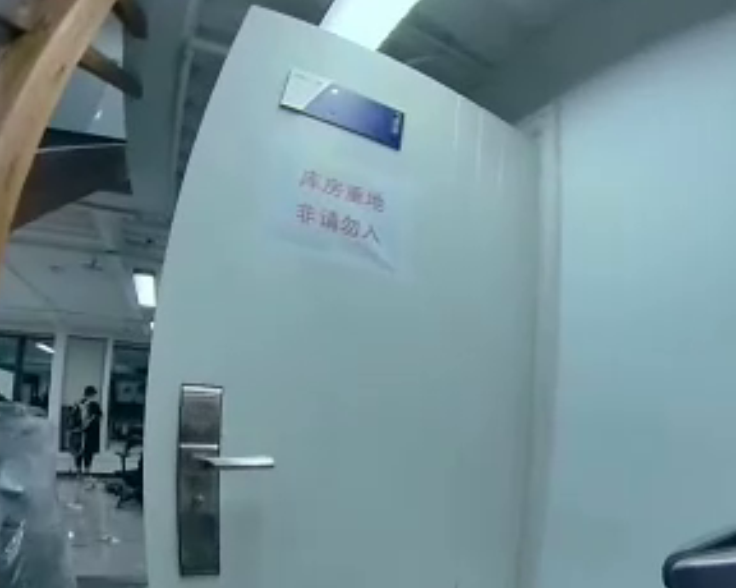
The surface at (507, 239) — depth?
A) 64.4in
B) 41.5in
B) 41.5in
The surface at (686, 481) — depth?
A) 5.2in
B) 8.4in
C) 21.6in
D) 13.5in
C) 21.6in
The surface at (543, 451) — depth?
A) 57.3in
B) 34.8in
B) 34.8in
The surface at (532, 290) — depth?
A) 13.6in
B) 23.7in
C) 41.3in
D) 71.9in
C) 41.3in
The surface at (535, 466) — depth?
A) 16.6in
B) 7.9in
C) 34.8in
C) 34.8in
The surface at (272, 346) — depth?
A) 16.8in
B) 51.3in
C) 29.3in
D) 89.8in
C) 29.3in
